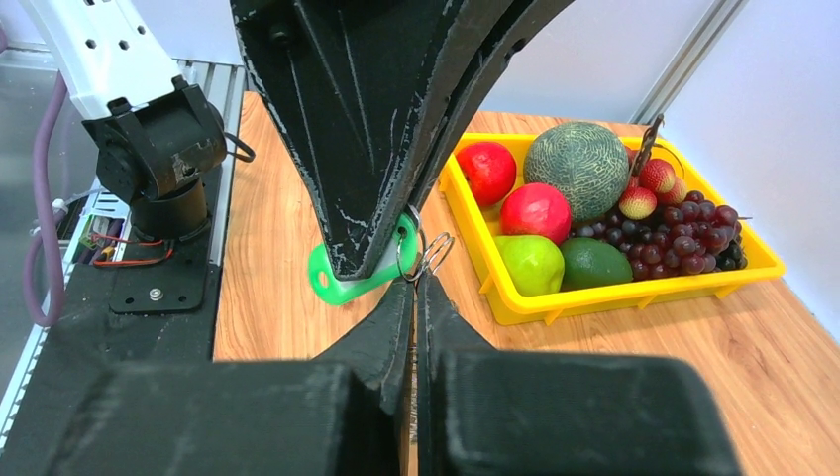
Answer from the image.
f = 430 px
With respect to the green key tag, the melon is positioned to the right in the frame.
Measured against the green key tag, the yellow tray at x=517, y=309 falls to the right in the image.
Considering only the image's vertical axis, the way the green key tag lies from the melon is down.
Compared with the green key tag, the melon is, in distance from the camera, farther.
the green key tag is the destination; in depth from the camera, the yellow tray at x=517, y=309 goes closer
